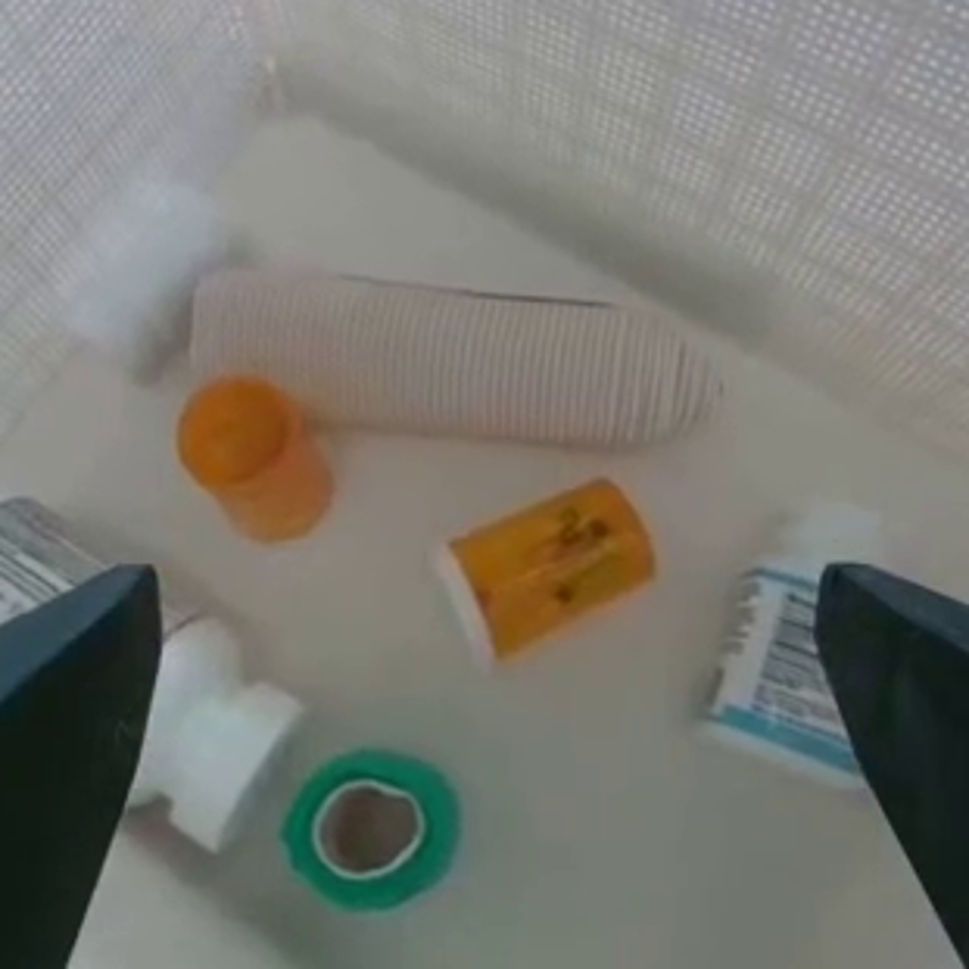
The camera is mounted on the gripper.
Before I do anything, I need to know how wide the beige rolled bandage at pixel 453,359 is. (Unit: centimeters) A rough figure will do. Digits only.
5
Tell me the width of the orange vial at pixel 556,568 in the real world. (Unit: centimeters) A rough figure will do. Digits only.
4
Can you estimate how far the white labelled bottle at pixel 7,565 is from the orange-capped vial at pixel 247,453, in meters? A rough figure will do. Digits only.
0.08
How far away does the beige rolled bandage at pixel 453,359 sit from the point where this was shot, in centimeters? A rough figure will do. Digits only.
37
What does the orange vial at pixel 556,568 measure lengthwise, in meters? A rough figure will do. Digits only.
0.06
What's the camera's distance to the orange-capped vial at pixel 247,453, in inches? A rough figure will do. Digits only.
14
